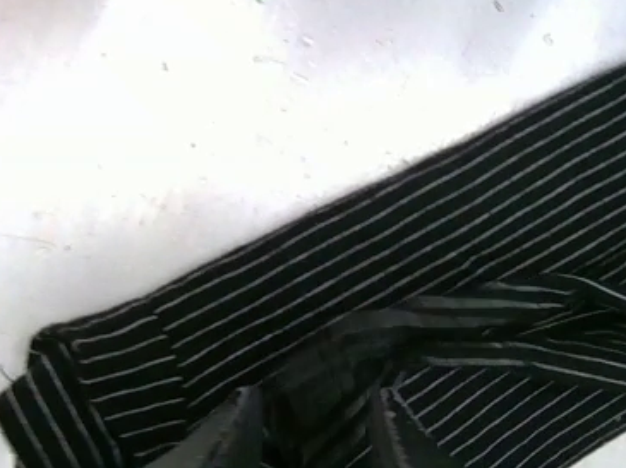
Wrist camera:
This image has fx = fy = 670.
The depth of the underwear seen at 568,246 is 19.7 cm.
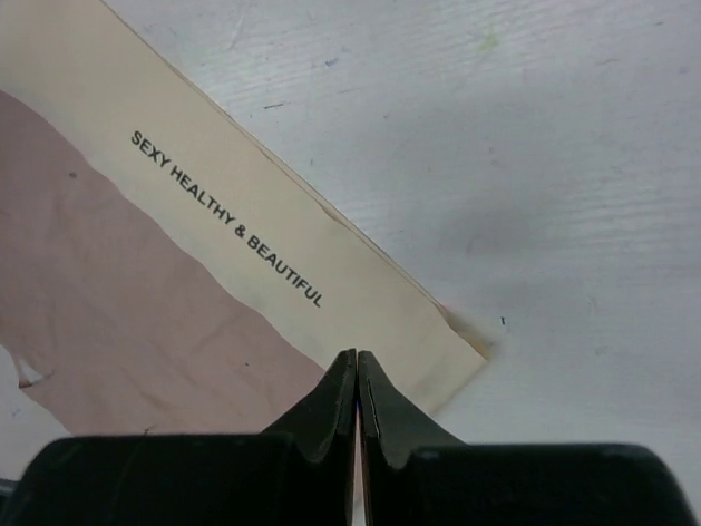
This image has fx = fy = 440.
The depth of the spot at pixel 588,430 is 20.9 cm.
